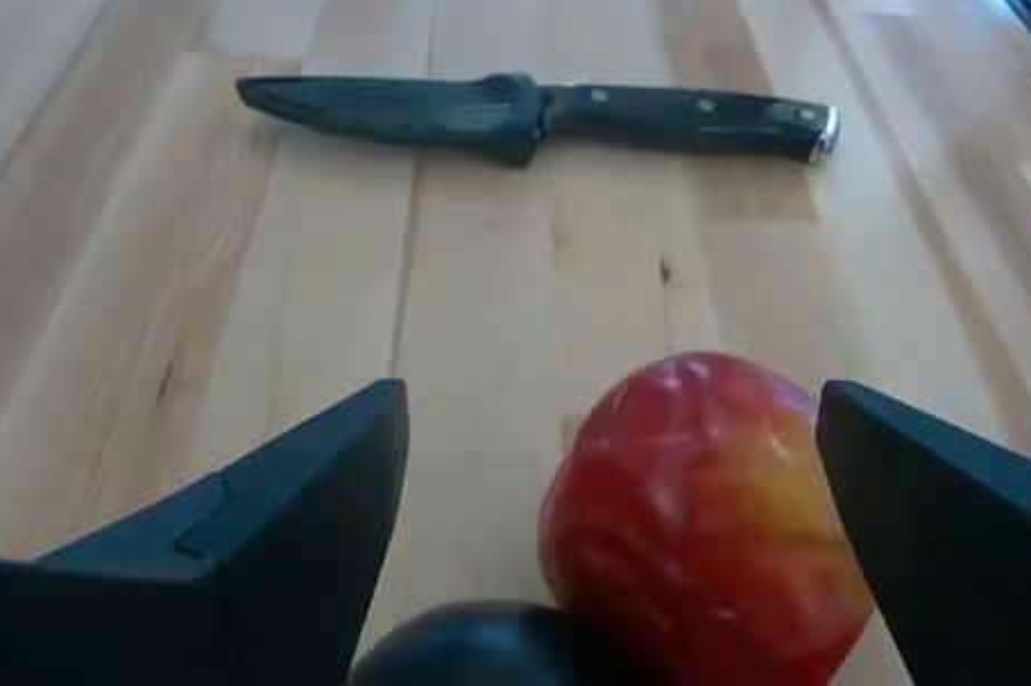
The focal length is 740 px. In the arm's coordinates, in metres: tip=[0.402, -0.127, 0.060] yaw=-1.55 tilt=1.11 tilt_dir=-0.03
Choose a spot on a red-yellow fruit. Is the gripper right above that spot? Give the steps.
Red-yellow fruit: at (703, 524)
Going straight down, the gripper lands at: (613, 466)
Error right in the image ≈ 0.014 m
Error up in the image ≈ -0.010 m
Image right, in the arm's axes = (cos(yaw), sin(yaw)) = (cos(-1.55), sin(-1.55)) = (0.021, -1.000)
Image up, in the arm's axes = (-sin(yaw), cos(yaw)) = (1.000, 0.021)
Move = error right * image right + error up * image up = 0.014 * (0.021, -1.000) + (-0.010) * (1.000, 0.021) = (-0.010, -0.014) m
Goal = tip + move = (0.402, -0.127) + (-0.010, -0.014) = (0.392, -0.141) m
Distance to move = sqrt((-0.010)^2 + (-0.014)^2) = 0.017 m
Lined up (within 0.02 m)? 0.017 < 0.02, so yes
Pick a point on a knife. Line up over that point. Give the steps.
Knife: at (533, 112)
Going straight down, the gripper lands at: (613, 466)
Error right in the image ≈ -0.015 m
Error up in the image ≈ 0.142 m
Image right, in the arm's axes = (cos(yaw), sin(yaw)) = (cos(-1.55), sin(-1.55)) = (0.021, -1.000)
Image up, in the arm's axes = (-sin(yaw), cos(yaw)) = (1.000, 0.021)
Move = error right * image right + error up * image up = -0.015 * (0.021, -1.000) + 0.142 * (1.000, 0.021) = (0.142, 0.018) m
Goal = tip + move = (0.402, -0.127) + (0.142, 0.018) = (0.544, -0.109) m
Distance to move = sqrt(0.142^2 + 0.018^2) = 0.143 m
Lined up before the move (within 0.02 m)? 0.143 >= 0.02, so no
